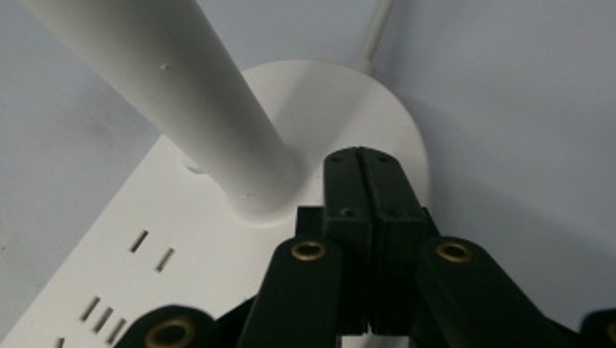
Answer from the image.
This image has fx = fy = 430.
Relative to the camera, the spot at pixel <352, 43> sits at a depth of 18.4 cm.
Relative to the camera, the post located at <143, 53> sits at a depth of 6.7 cm.
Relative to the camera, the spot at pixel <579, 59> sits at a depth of 15.4 cm.
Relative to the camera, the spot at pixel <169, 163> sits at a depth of 14.7 cm.
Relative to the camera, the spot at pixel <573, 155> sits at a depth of 14.2 cm.
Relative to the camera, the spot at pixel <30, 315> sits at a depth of 13.7 cm.
